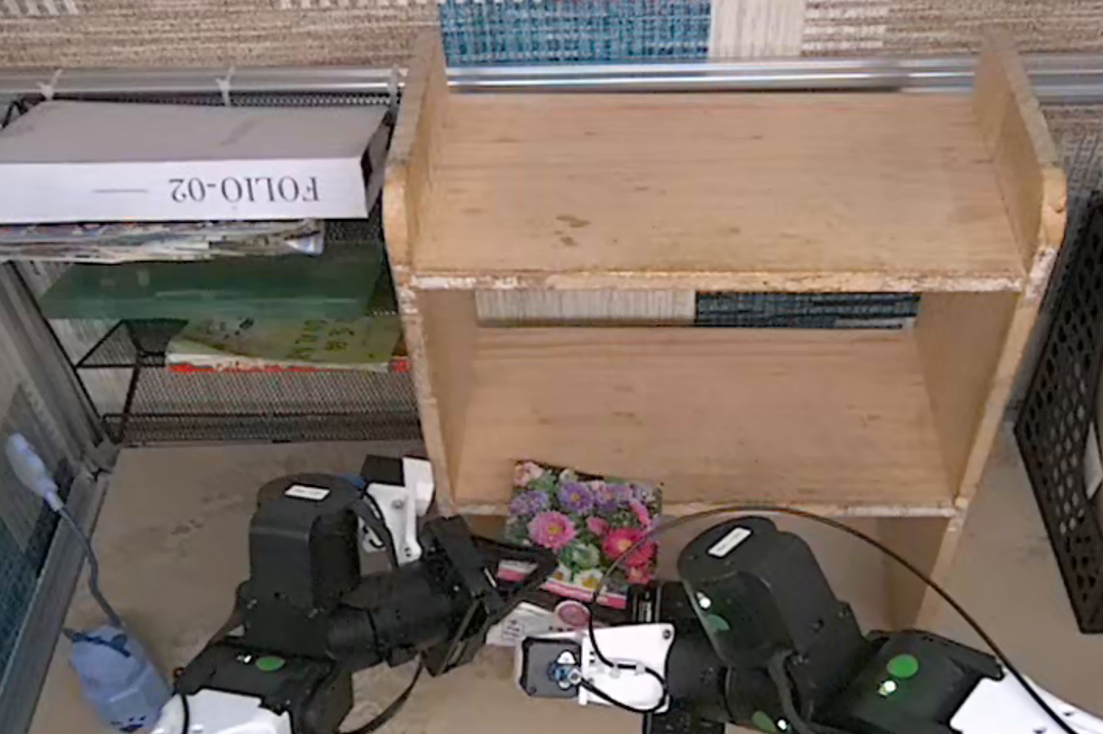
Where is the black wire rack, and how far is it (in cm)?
(286, 327), 103.9 cm
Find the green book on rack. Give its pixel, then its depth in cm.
(228, 305), 95.3 cm
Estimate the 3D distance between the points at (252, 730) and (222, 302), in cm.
48.1
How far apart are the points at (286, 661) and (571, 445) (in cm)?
33.6
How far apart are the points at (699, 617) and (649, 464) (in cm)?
31.3
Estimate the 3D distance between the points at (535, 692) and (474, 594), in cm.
10.0
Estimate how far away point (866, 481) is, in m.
0.909
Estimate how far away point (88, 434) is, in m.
1.228
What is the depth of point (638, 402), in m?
0.950
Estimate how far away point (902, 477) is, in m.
0.905
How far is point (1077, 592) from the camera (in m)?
1.073
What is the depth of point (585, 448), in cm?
92.1
